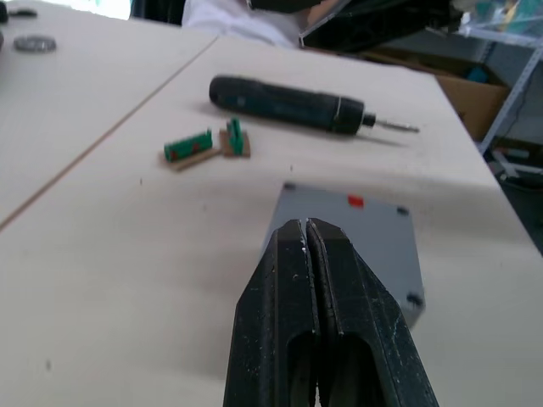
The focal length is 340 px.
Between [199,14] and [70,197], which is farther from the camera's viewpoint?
[199,14]

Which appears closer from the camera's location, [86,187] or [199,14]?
[86,187]

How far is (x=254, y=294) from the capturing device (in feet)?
0.22

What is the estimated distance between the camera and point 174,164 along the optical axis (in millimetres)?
293

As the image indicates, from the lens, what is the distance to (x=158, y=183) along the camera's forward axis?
0.27 meters

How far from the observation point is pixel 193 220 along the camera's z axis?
0.803 ft

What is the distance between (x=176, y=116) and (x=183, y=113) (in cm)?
1.1

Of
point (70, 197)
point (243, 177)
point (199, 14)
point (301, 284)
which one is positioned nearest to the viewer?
point (301, 284)

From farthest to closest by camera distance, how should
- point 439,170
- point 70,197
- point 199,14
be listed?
point 199,14, point 439,170, point 70,197

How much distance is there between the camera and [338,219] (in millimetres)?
184

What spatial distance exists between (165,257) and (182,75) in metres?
0.32

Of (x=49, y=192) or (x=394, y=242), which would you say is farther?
(x=49, y=192)

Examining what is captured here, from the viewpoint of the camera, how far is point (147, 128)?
334 mm

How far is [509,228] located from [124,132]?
0.36 m

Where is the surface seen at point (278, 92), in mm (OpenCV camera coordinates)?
(8, -119, 367)

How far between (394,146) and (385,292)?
1.119 ft

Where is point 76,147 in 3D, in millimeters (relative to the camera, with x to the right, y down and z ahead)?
(-173, -48, 295)

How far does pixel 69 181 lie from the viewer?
0.26m

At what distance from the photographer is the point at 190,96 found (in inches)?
15.94

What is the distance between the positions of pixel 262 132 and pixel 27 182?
8.46 inches

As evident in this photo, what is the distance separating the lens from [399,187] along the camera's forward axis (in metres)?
0.32

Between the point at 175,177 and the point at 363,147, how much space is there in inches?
8.04

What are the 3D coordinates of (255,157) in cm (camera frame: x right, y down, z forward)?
(-1.5, -4.2, 32.0)
